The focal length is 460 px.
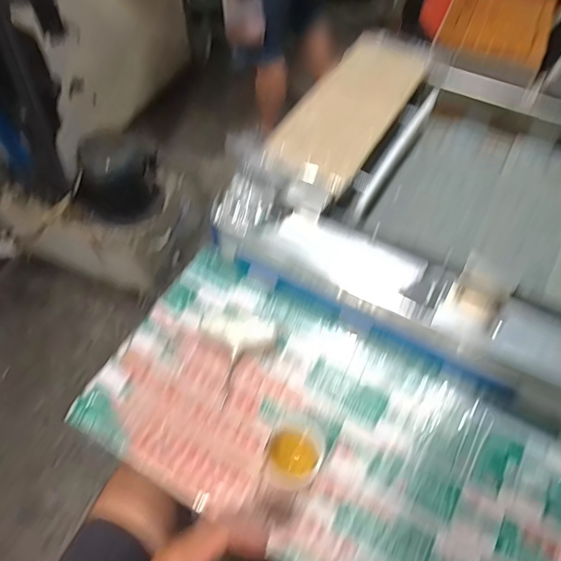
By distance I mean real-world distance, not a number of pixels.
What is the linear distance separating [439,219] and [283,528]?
0.533 metres

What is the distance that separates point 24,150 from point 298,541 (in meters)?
1.134

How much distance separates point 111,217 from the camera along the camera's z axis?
1338mm

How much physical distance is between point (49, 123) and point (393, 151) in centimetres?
85.5

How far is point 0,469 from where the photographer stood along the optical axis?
1.232m

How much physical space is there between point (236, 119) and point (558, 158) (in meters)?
1.439

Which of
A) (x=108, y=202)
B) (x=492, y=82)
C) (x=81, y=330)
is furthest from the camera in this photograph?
(x=81, y=330)

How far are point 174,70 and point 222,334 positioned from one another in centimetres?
167.9

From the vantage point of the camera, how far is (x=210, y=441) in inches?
23.06

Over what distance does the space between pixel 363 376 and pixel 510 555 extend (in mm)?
256

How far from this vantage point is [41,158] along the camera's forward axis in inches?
47.40

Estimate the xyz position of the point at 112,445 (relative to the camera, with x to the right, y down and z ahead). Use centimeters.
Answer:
(-21.6, 21.3, 58.6)

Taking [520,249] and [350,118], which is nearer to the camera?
[520,249]

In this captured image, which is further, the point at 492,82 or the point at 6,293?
the point at 6,293

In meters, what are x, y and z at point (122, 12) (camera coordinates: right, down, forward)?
(-0.559, -0.948, 1.614)

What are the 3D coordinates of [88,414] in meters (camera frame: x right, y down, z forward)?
(-0.255, 0.179, 0.608)

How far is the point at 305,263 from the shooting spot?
0.686 m

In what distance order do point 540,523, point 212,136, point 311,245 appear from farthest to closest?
point 212,136
point 311,245
point 540,523

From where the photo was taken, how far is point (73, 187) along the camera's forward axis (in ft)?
4.337

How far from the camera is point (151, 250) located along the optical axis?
138.7 cm

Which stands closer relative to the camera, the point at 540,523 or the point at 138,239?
the point at 540,523

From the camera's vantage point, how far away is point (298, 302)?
69.2 cm

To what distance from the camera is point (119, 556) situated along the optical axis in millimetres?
562
